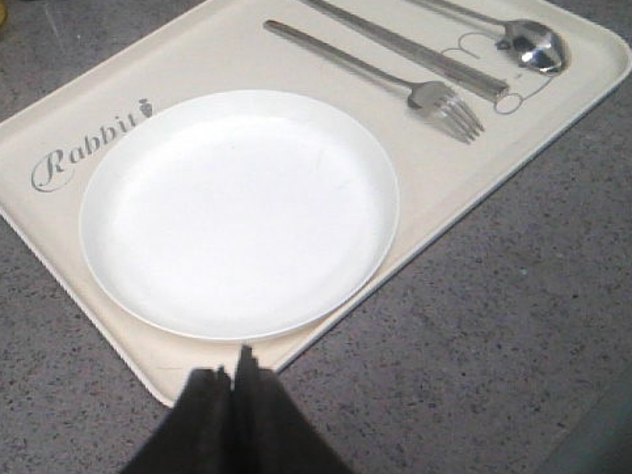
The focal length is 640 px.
Input: Could a parallel gripper set to 10 cm close around the plate?
Output: no
Input: From this vantage point, how far off is the fork?
Output: The fork sits about 42.1 cm away.
Input: The plate at 239,215 from the fork at 434,100, distance?
Output: Around 15.4 cm.
Input: What distance separates the plate from the camera?
Output: 38.4 cm or so.
